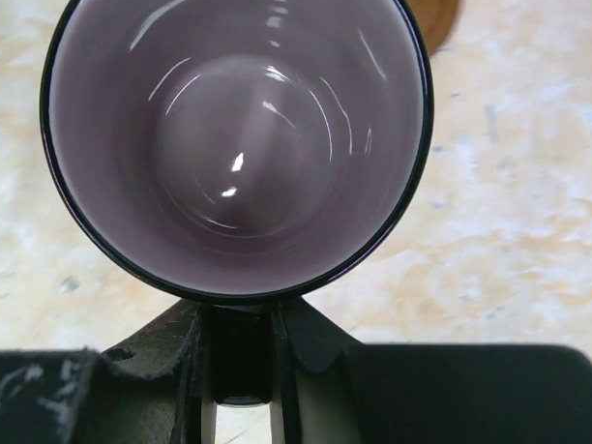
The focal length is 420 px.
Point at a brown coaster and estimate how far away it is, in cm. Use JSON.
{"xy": [432, 1], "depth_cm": 24.5}
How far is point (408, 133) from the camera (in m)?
0.10
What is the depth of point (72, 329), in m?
0.24
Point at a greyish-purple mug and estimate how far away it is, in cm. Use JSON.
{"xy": [238, 98], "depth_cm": 13.6}
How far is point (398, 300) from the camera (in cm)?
25.4
